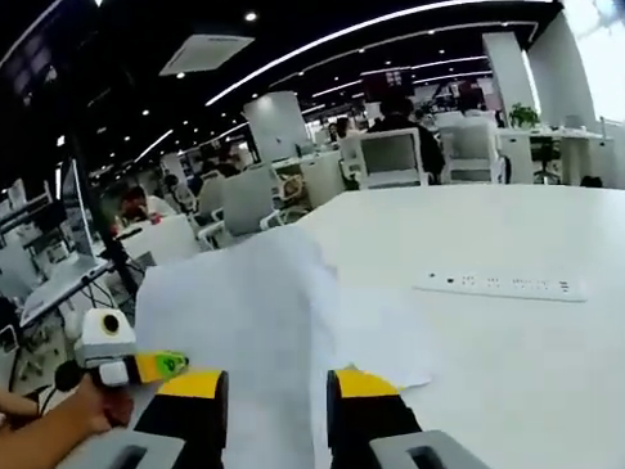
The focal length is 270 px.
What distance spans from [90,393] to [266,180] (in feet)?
6.395

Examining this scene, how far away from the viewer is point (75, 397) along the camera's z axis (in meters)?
0.185

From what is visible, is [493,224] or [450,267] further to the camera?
[493,224]

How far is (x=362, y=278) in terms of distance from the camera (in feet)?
1.503

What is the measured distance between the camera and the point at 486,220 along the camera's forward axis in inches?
20.83

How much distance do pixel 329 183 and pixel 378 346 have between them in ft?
11.413

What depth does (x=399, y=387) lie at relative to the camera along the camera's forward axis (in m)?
0.233

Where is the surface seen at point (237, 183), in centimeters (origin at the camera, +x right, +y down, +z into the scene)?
(-60.1, -42.3, 211.2)

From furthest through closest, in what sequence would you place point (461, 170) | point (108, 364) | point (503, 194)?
point (461, 170), point (503, 194), point (108, 364)

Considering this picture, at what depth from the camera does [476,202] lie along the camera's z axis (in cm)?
64.4

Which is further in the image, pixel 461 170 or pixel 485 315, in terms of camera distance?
pixel 461 170

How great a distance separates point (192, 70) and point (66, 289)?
11.713ft

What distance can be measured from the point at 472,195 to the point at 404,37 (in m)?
4.958

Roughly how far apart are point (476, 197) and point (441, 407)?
0.658 metres

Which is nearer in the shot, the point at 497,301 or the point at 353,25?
the point at 497,301

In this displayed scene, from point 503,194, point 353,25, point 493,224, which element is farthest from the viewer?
point 353,25

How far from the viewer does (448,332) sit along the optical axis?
0.285 m

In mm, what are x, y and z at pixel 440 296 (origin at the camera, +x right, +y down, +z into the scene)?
(186, 85, 353)

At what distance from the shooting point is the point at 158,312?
0.768 feet

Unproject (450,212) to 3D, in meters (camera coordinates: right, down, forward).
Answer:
(0.353, -0.059, 0.625)

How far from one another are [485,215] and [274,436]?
2.040ft

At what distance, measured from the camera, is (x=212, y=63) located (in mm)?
2937

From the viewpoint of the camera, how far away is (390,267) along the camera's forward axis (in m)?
0.462
